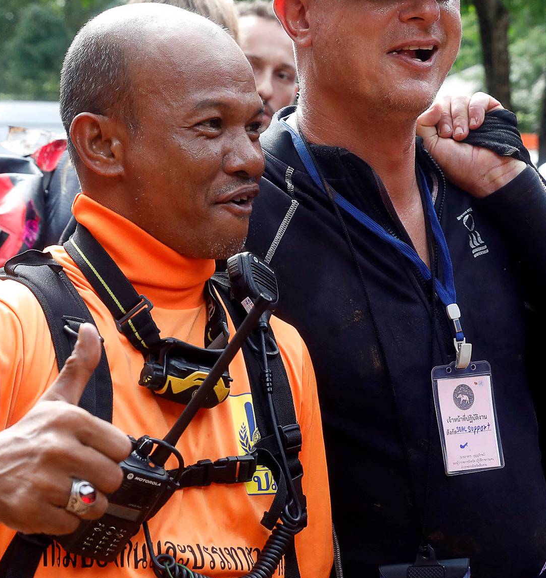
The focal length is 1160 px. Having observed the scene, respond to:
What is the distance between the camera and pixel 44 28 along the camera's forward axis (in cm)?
2348

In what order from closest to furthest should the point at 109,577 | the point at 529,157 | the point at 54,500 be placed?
the point at 54,500 < the point at 109,577 < the point at 529,157

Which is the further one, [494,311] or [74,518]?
[494,311]

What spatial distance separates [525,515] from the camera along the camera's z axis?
229cm

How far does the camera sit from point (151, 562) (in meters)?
1.74

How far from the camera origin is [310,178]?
2.38m

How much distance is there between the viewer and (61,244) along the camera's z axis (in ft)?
7.38

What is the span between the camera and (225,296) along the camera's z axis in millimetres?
2128

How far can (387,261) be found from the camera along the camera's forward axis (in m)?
2.33

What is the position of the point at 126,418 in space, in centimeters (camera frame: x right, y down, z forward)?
(-23, 20, 181)

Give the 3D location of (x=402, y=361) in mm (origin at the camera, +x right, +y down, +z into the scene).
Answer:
(253, 143, 2265)

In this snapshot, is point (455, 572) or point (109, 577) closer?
point (109, 577)

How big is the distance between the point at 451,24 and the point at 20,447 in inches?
55.0

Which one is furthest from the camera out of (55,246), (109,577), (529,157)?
(529,157)

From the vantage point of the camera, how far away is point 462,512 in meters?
2.24

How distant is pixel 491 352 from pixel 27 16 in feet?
72.7

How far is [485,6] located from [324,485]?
35.3 feet

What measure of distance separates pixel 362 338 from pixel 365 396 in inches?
4.5

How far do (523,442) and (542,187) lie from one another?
52 centimetres

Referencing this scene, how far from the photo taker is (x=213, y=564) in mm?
1807

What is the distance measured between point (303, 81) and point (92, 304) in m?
0.84

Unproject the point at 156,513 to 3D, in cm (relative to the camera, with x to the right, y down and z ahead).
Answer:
(-18, 34, 177)
